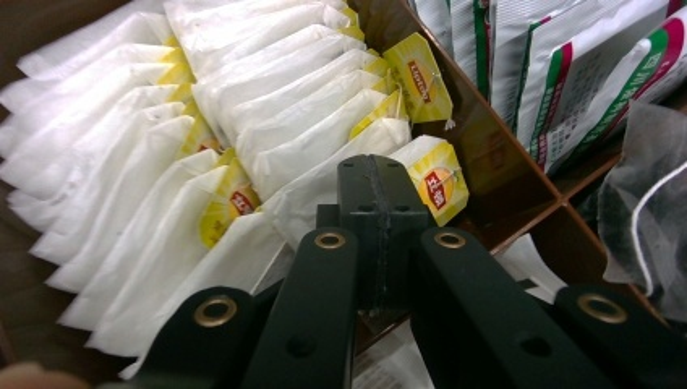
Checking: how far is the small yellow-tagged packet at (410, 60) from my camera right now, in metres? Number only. 0.115
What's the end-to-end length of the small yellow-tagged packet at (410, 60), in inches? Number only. 1.1
